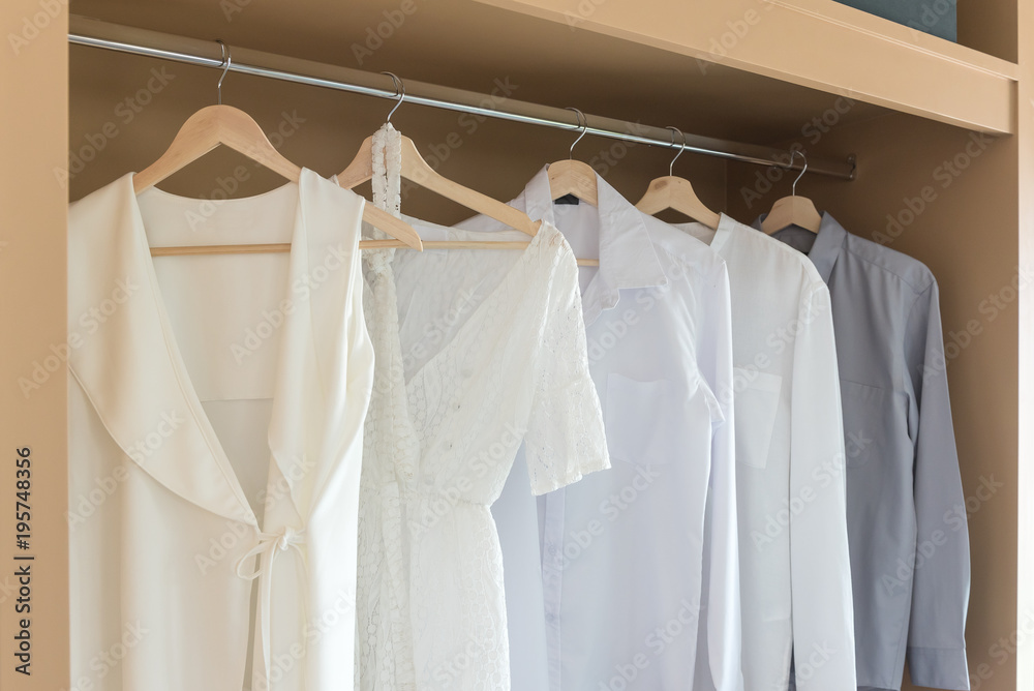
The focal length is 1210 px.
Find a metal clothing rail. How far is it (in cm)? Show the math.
Location: (416, 95)
Edges: (68, 33), (850, 170)
Size in pixels = √((850 − 68)² + (170 − 33)²) = 794 px
Actual size ≈ 120.6 cm
Depth = focal length × actual size ÷ size in pixels = 1210 × 120.6 ÷ 794 = 183.8 cm
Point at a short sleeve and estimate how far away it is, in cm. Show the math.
Location: (564, 388)
Edges: (557, 233), (564, 485)
Size in pixels = √((564 − 557)² + (485 − 233)²) = 252 px
Actual size ≈ 37.3 cm
Depth = focal length × actual size ÷ size in pixels = 1210 × 37.3 ÷ 252 = 179.1 cm
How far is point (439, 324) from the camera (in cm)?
190.1
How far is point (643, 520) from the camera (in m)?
2.052
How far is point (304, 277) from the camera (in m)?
1.625
